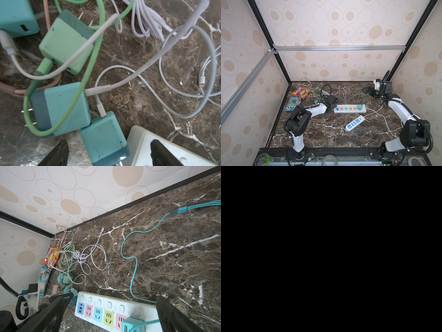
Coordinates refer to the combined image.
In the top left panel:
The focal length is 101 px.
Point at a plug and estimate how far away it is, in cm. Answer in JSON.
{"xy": [103, 142], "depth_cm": 10.2}
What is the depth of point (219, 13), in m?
0.229
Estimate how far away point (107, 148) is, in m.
0.102
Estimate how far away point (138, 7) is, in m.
0.139
